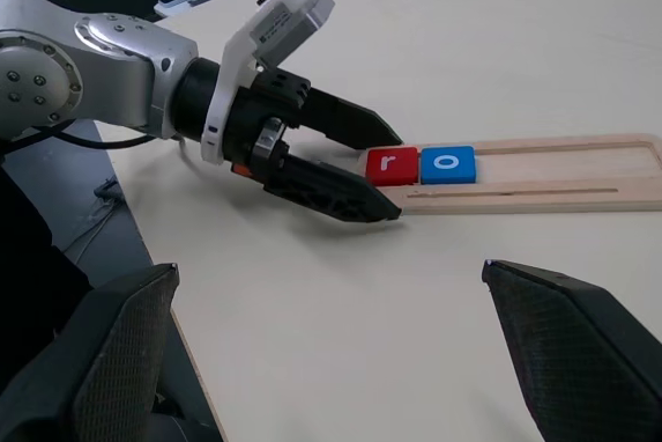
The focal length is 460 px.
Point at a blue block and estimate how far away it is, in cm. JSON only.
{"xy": [445, 164], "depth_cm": 28.8}
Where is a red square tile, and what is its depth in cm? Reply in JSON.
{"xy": [391, 166], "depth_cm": 29.9}
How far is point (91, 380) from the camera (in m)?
0.061
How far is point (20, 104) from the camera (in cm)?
25.9
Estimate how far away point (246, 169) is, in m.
0.280
